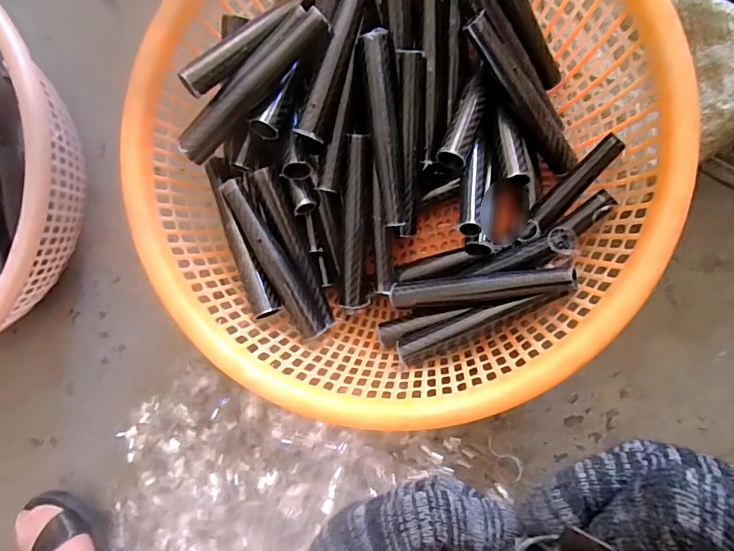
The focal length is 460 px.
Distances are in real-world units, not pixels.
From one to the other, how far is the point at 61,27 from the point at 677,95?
60.0 cm

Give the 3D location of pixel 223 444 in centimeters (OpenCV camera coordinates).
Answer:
(-14.0, 16.5, 45.7)

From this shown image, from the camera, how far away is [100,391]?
519mm

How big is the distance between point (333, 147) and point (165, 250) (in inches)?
6.26

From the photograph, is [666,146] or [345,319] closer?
[666,146]

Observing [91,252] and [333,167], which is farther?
[91,252]

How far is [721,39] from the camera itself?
0.341 metres

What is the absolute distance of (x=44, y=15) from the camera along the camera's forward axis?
1.703 feet

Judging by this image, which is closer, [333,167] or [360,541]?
[360,541]

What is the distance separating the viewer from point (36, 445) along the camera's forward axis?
0.532 meters

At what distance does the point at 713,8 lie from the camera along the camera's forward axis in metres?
0.343

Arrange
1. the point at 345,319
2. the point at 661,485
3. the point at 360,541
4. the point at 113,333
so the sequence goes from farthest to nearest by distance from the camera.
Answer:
the point at 113,333 → the point at 345,319 → the point at 360,541 → the point at 661,485

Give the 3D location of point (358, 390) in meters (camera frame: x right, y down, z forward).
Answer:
(-0.006, 0.089, 0.359)

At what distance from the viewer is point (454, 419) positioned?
12.62 inches

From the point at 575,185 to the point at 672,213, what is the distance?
83 millimetres

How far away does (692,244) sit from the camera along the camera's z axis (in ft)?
1.342

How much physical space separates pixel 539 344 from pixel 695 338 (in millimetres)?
187

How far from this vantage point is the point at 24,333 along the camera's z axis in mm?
533

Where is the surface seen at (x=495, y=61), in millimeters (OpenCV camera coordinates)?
(100, -166, 359)

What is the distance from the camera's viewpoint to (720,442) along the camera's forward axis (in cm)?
40.8

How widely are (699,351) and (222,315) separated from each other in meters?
0.422

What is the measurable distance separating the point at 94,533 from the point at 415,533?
461 mm

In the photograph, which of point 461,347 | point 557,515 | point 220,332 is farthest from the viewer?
point 461,347
